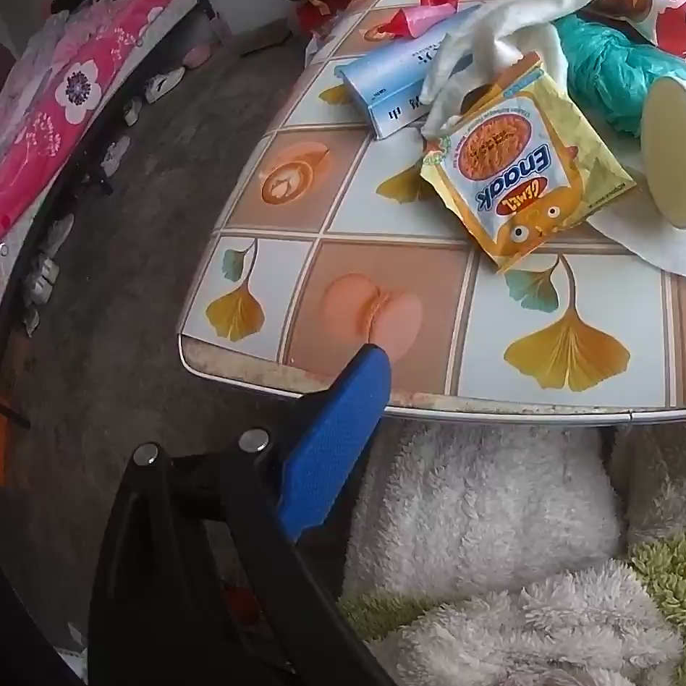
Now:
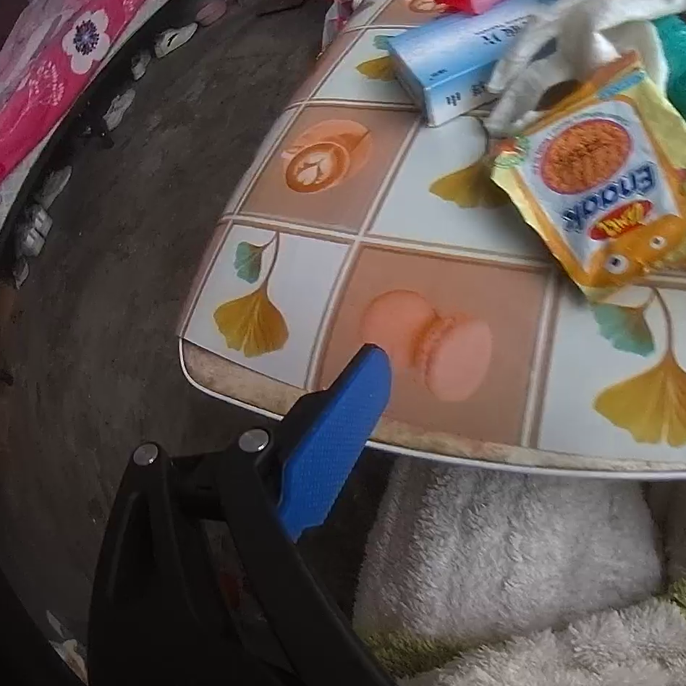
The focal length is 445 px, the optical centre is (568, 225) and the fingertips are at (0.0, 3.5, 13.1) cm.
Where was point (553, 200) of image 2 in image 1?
[469, 186]
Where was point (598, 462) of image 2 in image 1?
[509, 407]
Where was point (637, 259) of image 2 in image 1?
[537, 228]
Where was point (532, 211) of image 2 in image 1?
[451, 198]
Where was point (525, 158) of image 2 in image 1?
[447, 155]
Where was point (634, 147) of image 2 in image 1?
[532, 133]
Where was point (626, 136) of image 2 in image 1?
[526, 125]
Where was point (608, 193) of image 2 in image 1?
[511, 175]
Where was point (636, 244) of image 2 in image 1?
[535, 215]
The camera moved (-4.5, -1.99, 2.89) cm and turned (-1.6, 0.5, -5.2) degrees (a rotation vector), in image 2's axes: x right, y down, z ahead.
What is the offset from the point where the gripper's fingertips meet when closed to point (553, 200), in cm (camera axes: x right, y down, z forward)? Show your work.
Match in image 1: (469, 186)
Lens distortion: small
Corrected for the turn = (469, 186) rotated by (1.6, -0.5, 5.2) degrees = (469, 164)
Shift in x = 469 - 553 = -84 px
Pixels from centre = 469 - 568 = -99 px
Depth = (focal length * move right - pixels from centre * move ahead) / shift = (445 * (-4.5) - (-99) * 2.89) / (-84) = (-2002.5 - (-286.11)) / (-84) = -1716.39 / (-84) = 20.4 cm
Right of the camera = (x - centre x) * depth / focal length = (553 - 568) * 20.4 / 445 = -0.7 cm
Down from the camera = (y - centre y) * depth / focal length = (200 - 225) * 20.4 / 445 = -1.1 cm
Offset = (right, down, depth) - fingertips = (-0.7, -1.1, 20.4) - (0.0, 3.5, 13.1) = (-0.7, -4.6, 7.3) cm
Between the fingers? no
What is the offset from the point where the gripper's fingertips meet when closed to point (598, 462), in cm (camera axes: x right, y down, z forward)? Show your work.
Match in image 1: (509, 407)
Lens distortion: too large to triangulate
Depth by eye: about 15.1 cm
Right of the camera: about 1.2 cm
Down from the camera: about 9.0 cm
Offset = (right, down, depth) - fingertips = (1.2, 9.0, 15.1) - (0.0, 3.5, 13.1) = (1.2, 5.5, 2.0) cm
Between the fingers? no
